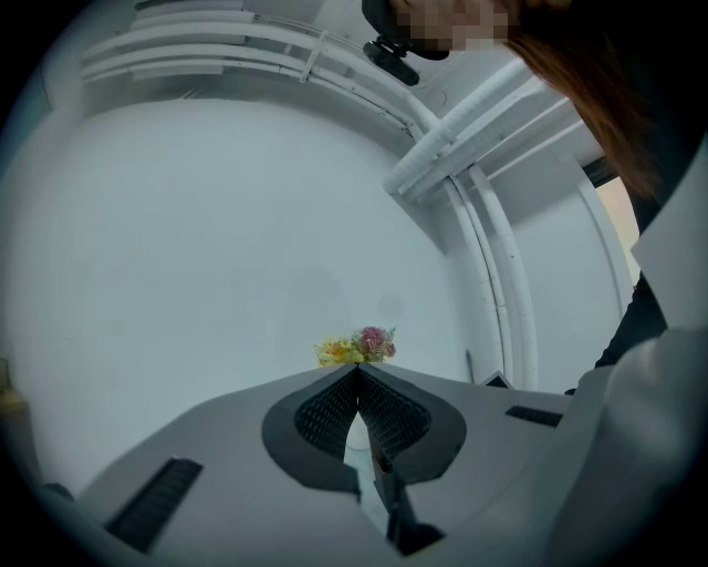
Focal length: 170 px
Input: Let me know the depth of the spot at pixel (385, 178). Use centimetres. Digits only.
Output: 106
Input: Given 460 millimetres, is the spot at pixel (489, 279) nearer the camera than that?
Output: no
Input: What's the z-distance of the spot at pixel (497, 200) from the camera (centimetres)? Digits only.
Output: 72
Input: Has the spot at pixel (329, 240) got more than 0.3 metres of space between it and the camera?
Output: yes
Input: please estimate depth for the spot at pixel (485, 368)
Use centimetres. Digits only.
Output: 92
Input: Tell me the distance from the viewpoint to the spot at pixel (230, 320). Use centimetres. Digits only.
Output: 46
